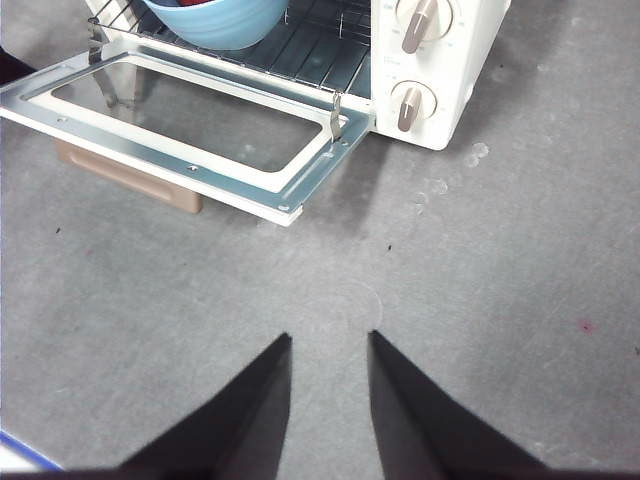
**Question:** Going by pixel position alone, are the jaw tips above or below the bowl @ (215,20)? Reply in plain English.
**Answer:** The jaw tips appear below the bowl @ (215,20) in the image.

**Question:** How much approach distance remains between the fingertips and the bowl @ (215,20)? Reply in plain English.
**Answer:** The remaining forward travel before the fingers are even with the bowl @ (215,20) is 26.4 centimeters.

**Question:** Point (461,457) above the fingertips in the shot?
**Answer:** No.

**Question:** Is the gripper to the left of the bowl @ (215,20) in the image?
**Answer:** no

